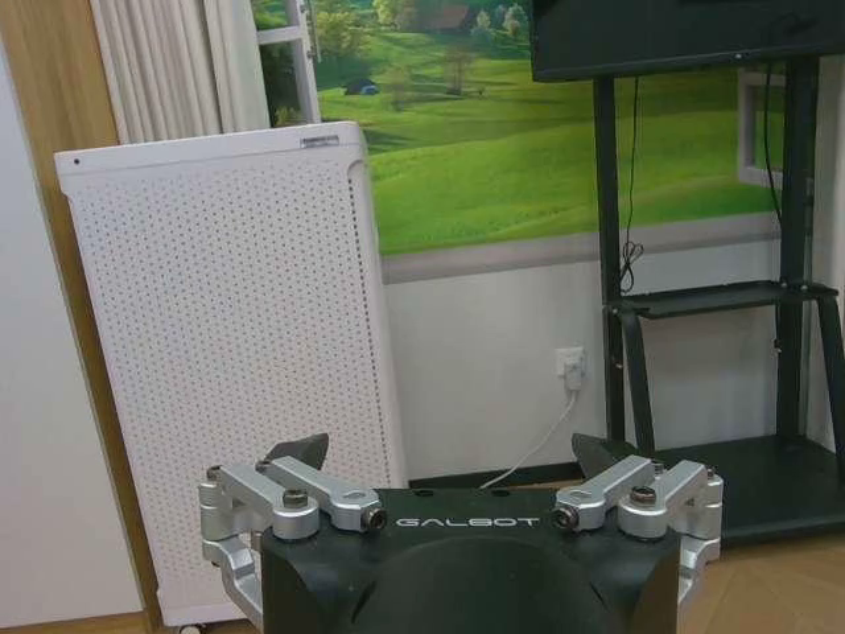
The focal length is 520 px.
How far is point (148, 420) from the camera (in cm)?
104.9
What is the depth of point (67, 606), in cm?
116.2
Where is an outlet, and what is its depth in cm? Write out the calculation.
Position in the image: (571, 359)
Edge pixels: (571, 348), (571, 388)
Apparent size = 388 - 348 = 40 px
Real size: about 12.5 cm
Depth = focal length * real size / apparent size = 520 * 12.5 / 40 = 162.5 cm
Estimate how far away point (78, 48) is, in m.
1.161
